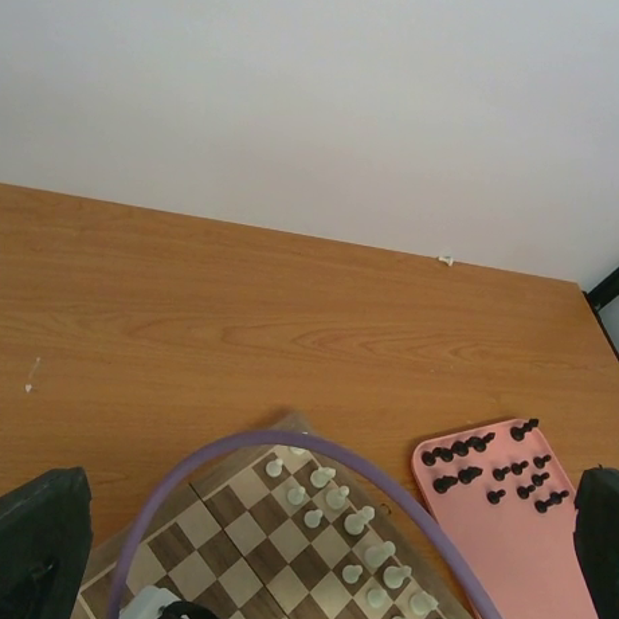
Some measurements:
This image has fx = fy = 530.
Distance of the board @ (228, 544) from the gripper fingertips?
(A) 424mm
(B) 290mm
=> A
